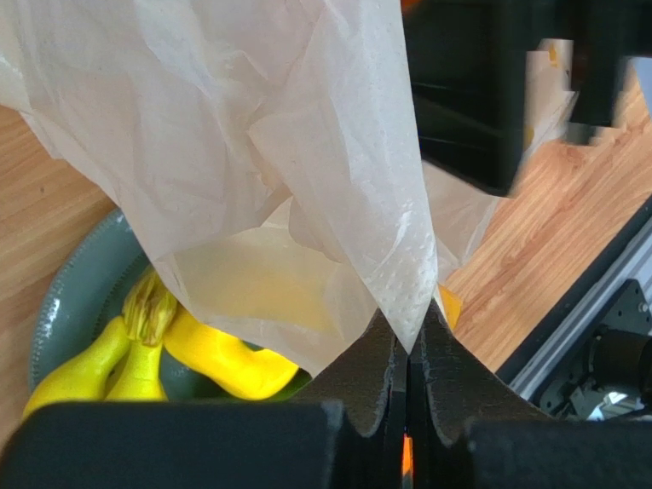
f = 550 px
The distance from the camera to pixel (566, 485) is 3.0 centimeters.
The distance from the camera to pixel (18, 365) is 31.9 centimeters.
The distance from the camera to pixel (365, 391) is 8.3 centimeters.
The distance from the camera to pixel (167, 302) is 27.4 centimeters.
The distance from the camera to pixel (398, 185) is 10.6 centimeters.
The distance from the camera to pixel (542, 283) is 51.1 centimeters.
